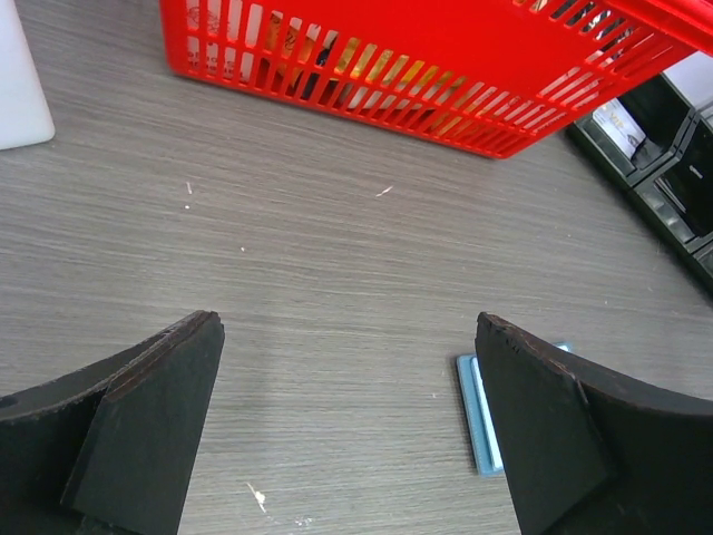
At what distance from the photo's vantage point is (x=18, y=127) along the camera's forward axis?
29.5 cm

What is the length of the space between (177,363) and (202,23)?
306 millimetres

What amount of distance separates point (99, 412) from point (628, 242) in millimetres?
654

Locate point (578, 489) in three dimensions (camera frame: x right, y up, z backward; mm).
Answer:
(42, -42, -82)

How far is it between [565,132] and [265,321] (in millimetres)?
501

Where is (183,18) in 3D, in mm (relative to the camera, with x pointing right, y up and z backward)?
(-129, 186, -319)

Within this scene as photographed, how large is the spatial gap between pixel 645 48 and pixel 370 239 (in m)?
0.270

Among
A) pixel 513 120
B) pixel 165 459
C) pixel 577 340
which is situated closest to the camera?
pixel 165 459

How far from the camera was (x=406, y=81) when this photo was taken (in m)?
0.393

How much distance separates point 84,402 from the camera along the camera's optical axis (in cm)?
7.3

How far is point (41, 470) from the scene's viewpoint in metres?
0.063

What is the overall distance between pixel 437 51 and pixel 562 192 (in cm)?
29.8

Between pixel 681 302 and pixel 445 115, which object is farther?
pixel 681 302

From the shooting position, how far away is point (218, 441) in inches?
12.08

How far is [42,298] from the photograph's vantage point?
291 millimetres

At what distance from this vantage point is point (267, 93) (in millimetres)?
402

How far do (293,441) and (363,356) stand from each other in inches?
3.53

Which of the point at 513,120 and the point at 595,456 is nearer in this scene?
the point at 595,456

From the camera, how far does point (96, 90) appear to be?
1.160 ft

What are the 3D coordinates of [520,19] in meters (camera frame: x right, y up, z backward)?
(0.120, 0.184, -0.318)

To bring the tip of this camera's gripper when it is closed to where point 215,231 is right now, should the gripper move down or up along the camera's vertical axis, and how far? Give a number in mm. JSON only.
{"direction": "up", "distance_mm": 50}

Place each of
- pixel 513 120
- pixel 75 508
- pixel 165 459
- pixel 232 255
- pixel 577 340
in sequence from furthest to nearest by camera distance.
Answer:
pixel 577 340
pixel 513 120
pixel 232 255
pixel 165 459
pixel 75 508

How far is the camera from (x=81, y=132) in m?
0.338

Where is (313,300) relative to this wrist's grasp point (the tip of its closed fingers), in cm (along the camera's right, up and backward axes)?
(-3.4, -0.7, -22.2)

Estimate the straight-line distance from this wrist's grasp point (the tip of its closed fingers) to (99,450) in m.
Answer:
0.085

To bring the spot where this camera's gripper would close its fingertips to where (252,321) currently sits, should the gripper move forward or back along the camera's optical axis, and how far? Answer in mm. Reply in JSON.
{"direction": "forward", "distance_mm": 195}

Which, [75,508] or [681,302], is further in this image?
[681,302]
